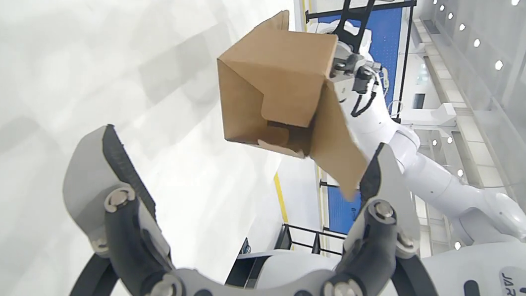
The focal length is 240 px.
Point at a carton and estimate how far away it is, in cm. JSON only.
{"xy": [280, 100], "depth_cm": 18.0}
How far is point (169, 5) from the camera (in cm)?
25.1
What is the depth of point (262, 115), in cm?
20.0
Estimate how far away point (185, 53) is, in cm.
28.2
